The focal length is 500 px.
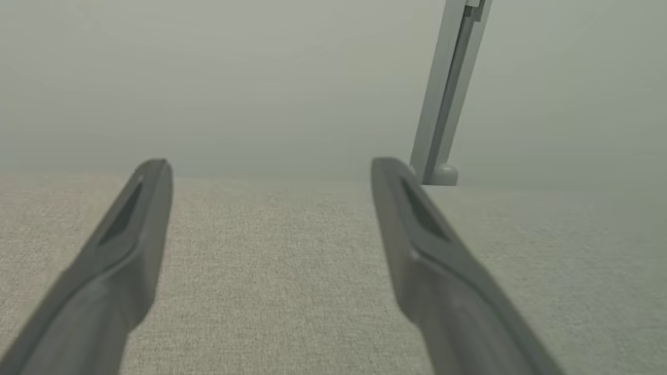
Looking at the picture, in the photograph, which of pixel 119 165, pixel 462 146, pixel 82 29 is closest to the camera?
pixel 82 29

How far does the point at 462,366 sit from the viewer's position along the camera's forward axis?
0.226 ft

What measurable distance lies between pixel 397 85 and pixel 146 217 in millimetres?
666

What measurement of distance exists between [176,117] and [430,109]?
36.9 cm

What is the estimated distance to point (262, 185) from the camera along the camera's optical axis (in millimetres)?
442

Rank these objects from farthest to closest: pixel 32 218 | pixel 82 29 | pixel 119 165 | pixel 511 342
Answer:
1. pixel 119 165
2. pixel 82 29
3. pixel 32 218
4. pixel 511 342

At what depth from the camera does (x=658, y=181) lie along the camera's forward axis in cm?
90.0

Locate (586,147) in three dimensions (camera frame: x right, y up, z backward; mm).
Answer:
(405, 67, -843)

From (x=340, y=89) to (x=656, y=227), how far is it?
1.319 feet

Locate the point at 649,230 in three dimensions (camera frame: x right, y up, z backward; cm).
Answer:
(26.7, -3.5, -45.5)

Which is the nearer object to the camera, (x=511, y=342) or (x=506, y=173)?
(x=511, y=342)

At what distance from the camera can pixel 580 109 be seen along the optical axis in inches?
31.71

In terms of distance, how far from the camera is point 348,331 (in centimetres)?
28.9

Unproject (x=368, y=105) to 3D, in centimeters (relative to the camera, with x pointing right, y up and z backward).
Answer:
(5.0, 12.0, -72.7)

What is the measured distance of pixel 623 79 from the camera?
792 millimetres

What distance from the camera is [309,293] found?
31.3 cm

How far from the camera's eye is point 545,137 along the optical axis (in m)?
0.821

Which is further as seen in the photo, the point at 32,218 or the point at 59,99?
the point at 59,99

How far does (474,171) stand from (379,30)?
29.1 cm

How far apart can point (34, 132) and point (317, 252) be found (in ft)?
1.664

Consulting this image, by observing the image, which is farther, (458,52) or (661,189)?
(661,189)

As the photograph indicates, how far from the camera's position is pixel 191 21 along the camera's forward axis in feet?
2.028

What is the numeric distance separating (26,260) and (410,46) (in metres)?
0.553
